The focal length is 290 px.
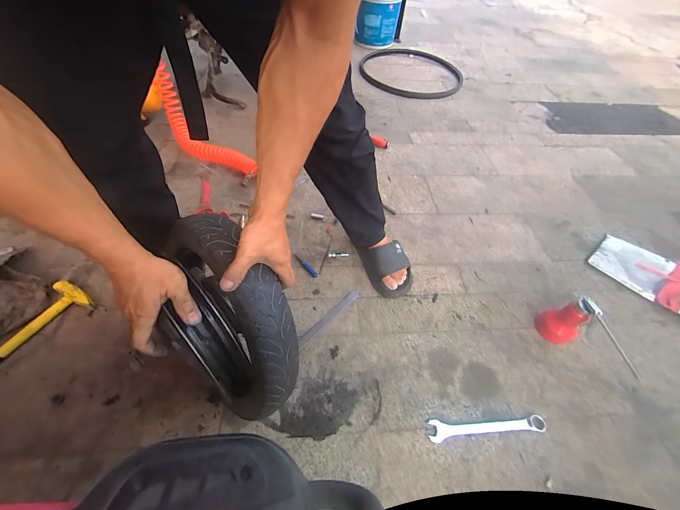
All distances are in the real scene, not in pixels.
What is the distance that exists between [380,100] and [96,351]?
1318 mm

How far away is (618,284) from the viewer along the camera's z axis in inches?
33.38

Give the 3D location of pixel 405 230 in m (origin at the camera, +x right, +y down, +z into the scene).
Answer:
(0.202, -0.076, 0.901)

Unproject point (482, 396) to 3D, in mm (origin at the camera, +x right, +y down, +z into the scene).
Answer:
(310, 307, 634)

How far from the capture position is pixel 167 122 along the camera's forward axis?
104.1cm

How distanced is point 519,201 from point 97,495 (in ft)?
3.89

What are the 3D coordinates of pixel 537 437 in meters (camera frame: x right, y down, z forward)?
(0.399, 0.369, 0.590)

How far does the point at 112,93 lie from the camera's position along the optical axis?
420 millimetres

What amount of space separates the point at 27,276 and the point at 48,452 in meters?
0.39

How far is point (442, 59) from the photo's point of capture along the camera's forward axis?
1.58 metres

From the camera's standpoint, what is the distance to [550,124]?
4.402 ft

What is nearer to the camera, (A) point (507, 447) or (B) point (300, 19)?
(B) point (300, 19)

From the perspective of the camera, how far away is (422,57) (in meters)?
1.58

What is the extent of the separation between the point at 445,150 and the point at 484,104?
0.42 meters

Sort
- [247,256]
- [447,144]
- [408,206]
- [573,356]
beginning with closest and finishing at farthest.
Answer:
[247,256], [573,356], [408,206], [447,144]

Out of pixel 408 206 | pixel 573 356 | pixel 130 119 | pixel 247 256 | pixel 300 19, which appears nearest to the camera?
pixel 300 19

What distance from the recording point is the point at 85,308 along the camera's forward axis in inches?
26.76

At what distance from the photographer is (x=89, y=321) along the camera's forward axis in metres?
0.67

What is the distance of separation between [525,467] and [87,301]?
991mm

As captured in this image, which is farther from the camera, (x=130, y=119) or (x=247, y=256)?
(x=130, y=119)

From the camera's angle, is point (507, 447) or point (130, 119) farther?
point (507, 447)

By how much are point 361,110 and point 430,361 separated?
1.801ft

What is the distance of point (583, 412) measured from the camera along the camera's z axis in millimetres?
624
